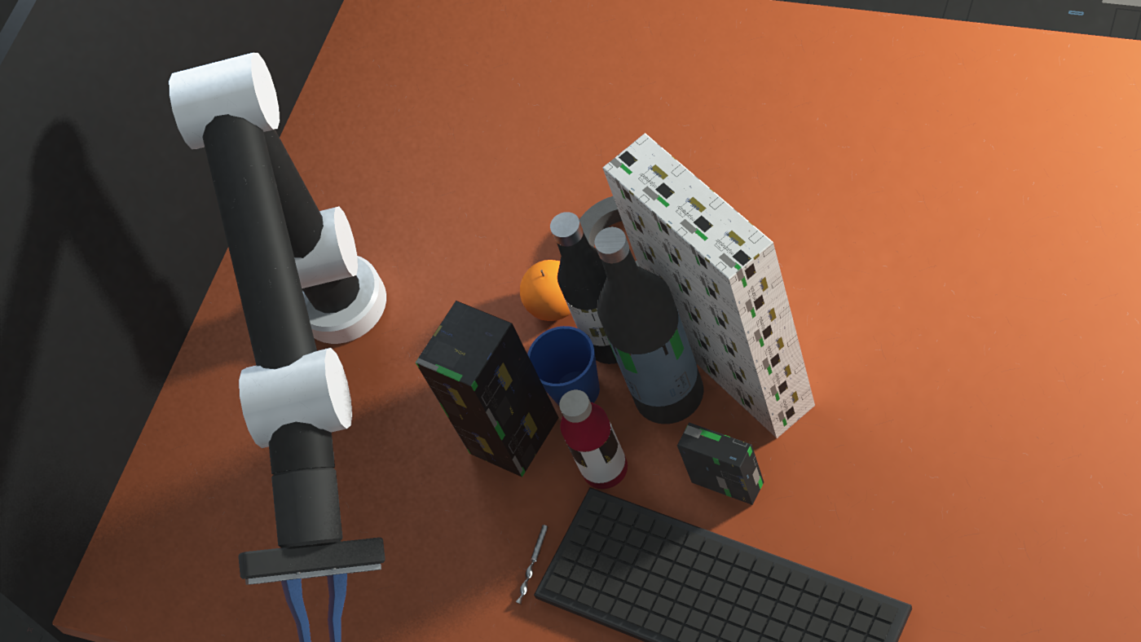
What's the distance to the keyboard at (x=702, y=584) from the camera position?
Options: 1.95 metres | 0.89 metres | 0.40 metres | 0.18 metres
1.95 metres
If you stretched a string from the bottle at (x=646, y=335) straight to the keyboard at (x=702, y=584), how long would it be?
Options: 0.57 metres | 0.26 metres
0.26 metres
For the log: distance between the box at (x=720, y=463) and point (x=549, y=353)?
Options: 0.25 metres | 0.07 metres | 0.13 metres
0.25 metres
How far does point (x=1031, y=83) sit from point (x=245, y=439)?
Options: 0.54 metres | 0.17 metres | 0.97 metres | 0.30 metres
0.97 metres
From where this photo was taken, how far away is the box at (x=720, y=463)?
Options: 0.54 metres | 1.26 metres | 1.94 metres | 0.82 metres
1.94 metres
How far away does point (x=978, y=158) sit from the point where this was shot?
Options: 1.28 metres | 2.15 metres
2.15 metres
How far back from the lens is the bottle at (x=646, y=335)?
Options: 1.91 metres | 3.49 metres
1.91 metres
